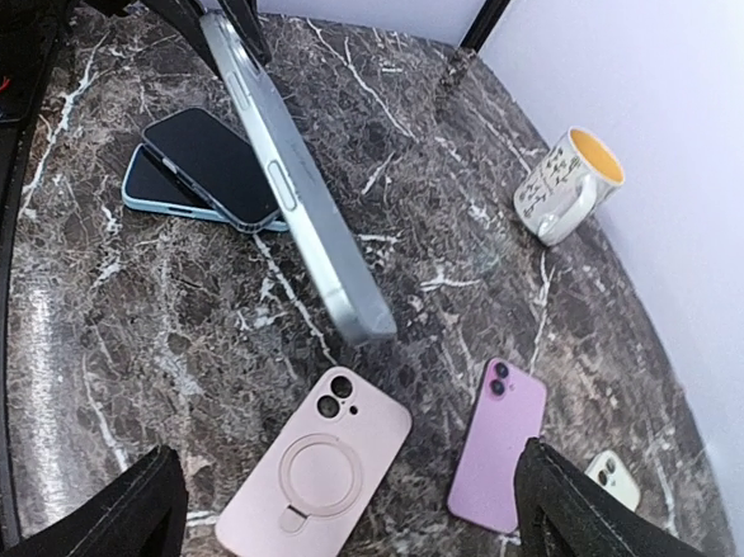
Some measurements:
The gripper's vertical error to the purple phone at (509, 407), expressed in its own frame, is 7.0 inches down.
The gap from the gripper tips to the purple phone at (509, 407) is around 11.4 inches.
